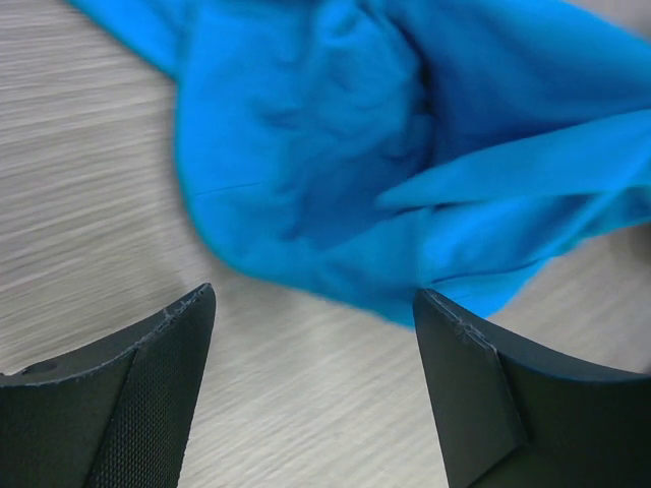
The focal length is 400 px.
- How far into the scene is pixel column 211, row 422, counting from the camera?
- Approximately 8.1 in.
- Please determine how far apart pixel column 95, row 97 and pixel column 211, row 422 are.
- Approximately 6.8 in.
- distance from camera to pixel column 488, row 87?
- Approximately 7.4 in.
- How far is pixel column 40, row 218 from pixel column 441, row 132?
- Approximately 8.5 in.
- whether pixel column 579, row 36 is farther from the viewer than pixel column 95, row 97
Write 1 for yes and 0 for no.
- 0
- Give the depth of pixel column 441, row 132 relative to the camera.
- Approximately 9.4 in.
- Tell me by how much pixel column 40, row 218 is farther from the camera than pixel column 501, row 353.
- Approximately 3.8 in.
- How much is the distance from pixel column 488, row 87 to pixel column 501, row 353?
- Approximately 5.9 in.
